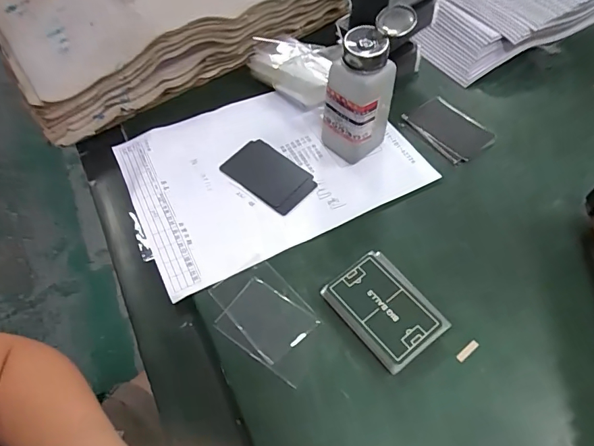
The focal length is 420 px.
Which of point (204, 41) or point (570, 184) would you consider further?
point (204, 41)

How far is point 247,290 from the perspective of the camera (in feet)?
1.24

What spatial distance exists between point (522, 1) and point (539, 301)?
419mm

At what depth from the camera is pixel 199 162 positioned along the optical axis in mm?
459

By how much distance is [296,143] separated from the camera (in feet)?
1.57

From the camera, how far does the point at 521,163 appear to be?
0.46 m

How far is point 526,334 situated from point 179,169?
36.4 centimetres

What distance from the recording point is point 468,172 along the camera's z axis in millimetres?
451

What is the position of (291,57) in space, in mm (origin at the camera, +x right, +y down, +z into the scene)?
(-6, -194, 498)

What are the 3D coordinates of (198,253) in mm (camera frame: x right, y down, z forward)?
(-95, 29, 403)

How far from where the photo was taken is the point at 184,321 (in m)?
0.37

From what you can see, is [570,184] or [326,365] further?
[570,184]

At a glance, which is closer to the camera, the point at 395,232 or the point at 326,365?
the point at 326,365

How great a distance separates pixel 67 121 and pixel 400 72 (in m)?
0.41

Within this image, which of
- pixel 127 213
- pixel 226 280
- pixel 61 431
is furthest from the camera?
pixel 127 213

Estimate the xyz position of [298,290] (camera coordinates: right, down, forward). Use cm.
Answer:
(0.1, 6.0, 37.7)

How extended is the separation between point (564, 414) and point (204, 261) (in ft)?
1.04

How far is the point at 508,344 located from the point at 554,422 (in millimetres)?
61

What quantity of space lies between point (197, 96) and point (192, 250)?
237mm

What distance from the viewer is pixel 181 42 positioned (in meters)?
0.48

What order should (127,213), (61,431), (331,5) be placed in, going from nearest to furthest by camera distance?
(61,431)
(127,213)
(331,5)

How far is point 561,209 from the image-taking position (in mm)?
427

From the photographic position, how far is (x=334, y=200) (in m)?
0.43
